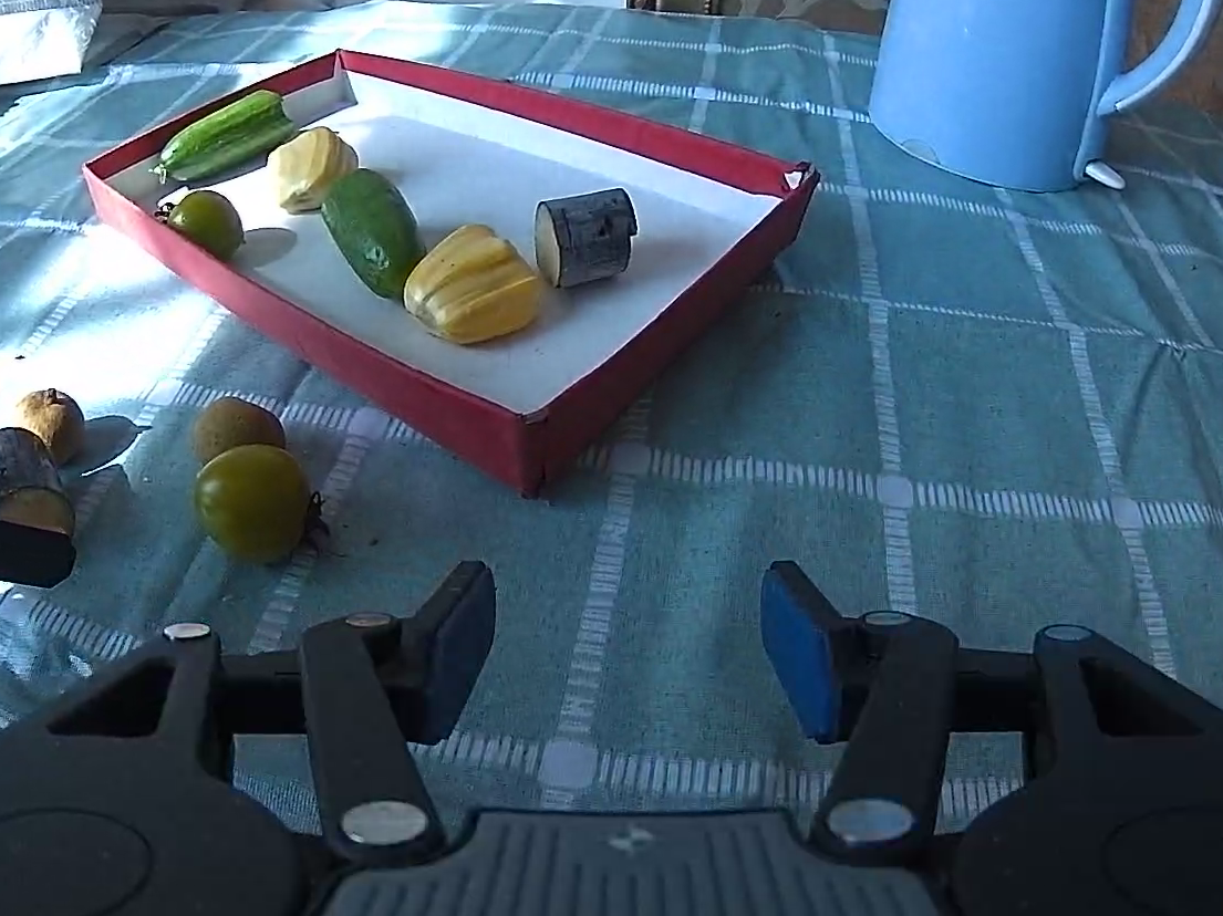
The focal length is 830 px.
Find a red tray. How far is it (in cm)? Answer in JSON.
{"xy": [706, 181], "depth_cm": 37.1}
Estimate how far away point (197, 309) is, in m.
0.320
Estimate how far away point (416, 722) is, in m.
0.088
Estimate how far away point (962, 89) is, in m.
0.421
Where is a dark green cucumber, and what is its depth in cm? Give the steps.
Position in the image: (369, 221)
Edges: (344, 257), (412, 212)
Size in pixels = √((412 − 344)² + (257 − 212)²) = 82 px
Real size ≈ 3.3 cm
Depth = focal length × real size / size in pixels = 830 × 3.3 / 82 = 33.4 cm
